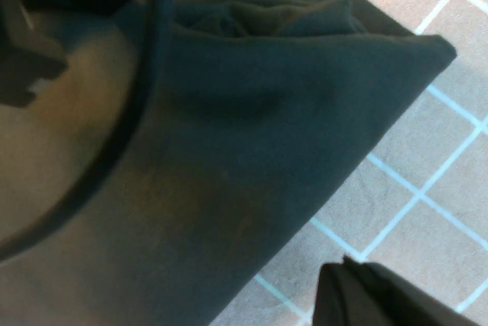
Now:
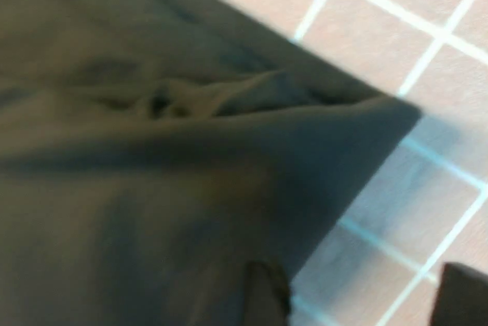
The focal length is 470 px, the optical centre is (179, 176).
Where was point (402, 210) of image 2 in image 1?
[405, 139]
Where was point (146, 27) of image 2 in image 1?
out of view
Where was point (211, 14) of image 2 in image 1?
out of view
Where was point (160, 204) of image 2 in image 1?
[192, 108]
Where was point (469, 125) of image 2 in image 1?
[470, 67]
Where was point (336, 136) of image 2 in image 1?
[360, 60]
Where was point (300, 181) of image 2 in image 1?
[323, 99]
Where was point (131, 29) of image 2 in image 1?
out of view
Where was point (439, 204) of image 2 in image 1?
[438, 136]
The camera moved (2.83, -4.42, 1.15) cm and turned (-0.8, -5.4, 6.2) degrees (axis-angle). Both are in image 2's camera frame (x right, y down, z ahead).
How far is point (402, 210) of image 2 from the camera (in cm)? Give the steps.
Same point in image 1: (405, 139)
Lens distortion: small
Without the rotation = (405, 139) rotated by (0.8, 5.4, -6.2) degrees = (457, 102)
Shift in y = 102 − 210 = -108 px
Pixels from centre = 102 − 176 = -74 px
Depth = (focal length × move down − pixels from centre × move ahead) / shift = (470 × (-4.42) − (-74) × 1.15) / (-108) = (-2077.4 − (-85.1)) / (-108) = -1992.3 / (-108) = 18.4 cm
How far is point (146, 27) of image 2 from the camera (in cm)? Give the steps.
Same point in image 1: out of view, so can't triangulate
Estimated depth ≈ 18.8 cm
